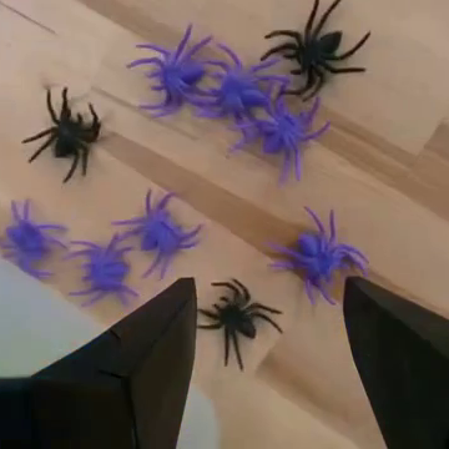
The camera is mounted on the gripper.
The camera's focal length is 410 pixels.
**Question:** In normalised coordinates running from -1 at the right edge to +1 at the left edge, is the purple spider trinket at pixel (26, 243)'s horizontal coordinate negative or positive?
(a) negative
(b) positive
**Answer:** (b)

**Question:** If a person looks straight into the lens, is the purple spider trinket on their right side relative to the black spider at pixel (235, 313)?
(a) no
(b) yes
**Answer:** (b)

